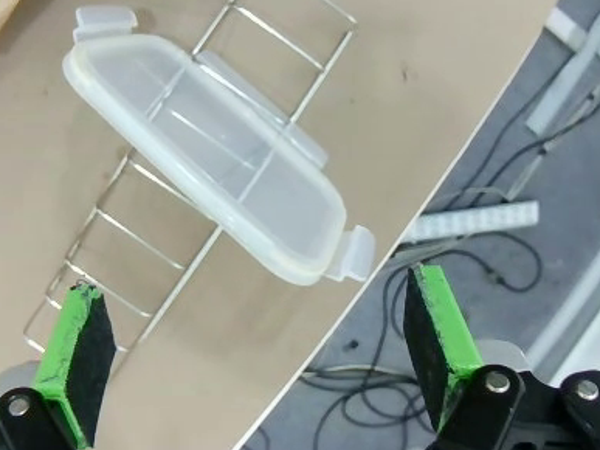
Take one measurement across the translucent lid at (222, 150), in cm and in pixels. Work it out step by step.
Actual size ~ 19.6 cm
Edges: (103, 36), (334, 257)
Size in the image = sqrt((334 - 103)**2 + (257 - 36)**2) = 320 px
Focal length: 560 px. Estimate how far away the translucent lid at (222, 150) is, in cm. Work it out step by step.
Depth = focal length * actual size / size in the image = 560 * 19.6 / 320 = 34.3 cm
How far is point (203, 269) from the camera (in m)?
0.453
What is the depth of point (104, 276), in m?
0.452
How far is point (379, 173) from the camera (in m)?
0.446
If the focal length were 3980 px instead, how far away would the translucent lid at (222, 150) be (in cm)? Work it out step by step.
Depth = focal length * actual size / size in the image = 3980 * 19.6 / 320 = 243.8 cm
